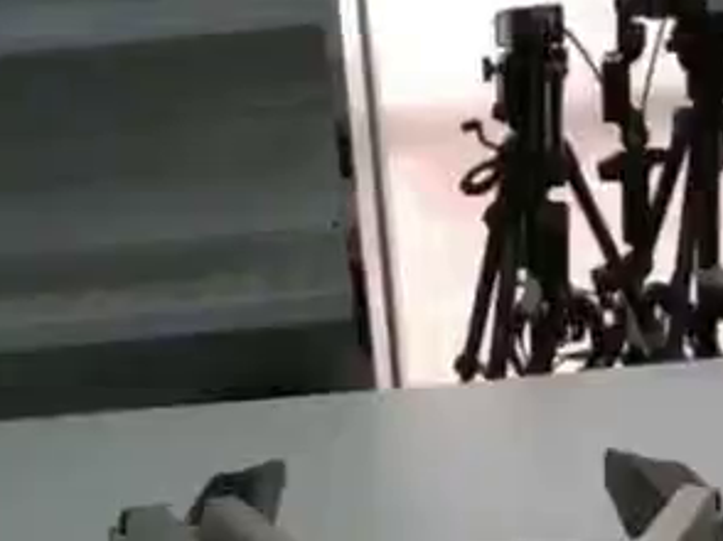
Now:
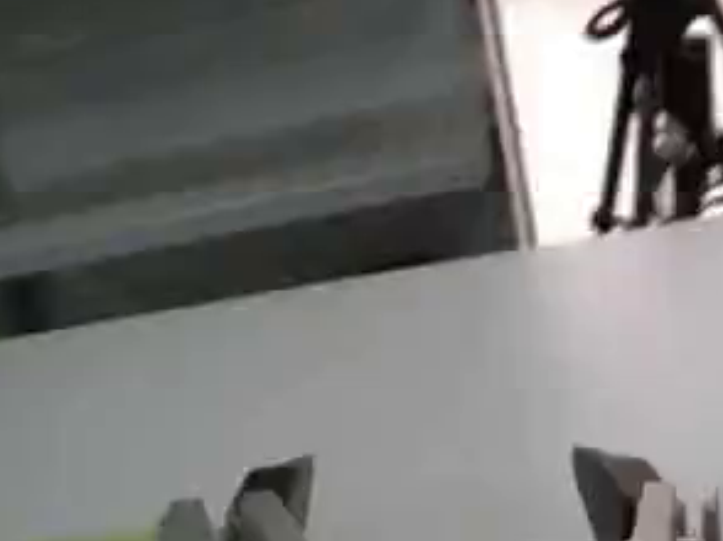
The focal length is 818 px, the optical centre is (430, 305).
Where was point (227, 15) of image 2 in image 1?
[113, 129]
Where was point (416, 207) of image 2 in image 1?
[283, 336]
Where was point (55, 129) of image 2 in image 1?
out of view
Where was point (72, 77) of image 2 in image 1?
out of view
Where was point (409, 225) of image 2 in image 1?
[274, 353]
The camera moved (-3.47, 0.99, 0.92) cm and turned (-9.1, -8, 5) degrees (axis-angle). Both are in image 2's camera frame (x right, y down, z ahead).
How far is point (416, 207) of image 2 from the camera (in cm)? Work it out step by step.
Same point in image 1: (283, 336)
Lens distortion: small
Corrected for the turn = (283, 336) rotated by (9.1, 8, -5) degrees = (396, 214)
Shift in x = 396 - 416 = -20 px
Pixels from centre = 396 - 430 = -34 px
Depth = (focal length * move right - pixels from centre * move ahead) / shift = (818 * (-3.47) - (-34) * 0.92) / (-20) = (-2838.46 - (-31.28)) / (-20) = -2807.18 / (-20) = 140.4 cm
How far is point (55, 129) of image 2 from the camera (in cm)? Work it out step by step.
Same point in image 1: out of view, so can't triangulate
Depth ~ 144.9 cm
